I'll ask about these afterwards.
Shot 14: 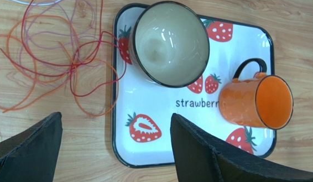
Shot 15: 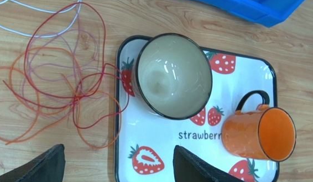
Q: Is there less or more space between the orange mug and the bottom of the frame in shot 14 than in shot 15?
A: More.
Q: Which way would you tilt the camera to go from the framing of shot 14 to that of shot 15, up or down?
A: Up.
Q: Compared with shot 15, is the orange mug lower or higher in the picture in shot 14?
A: Higher.
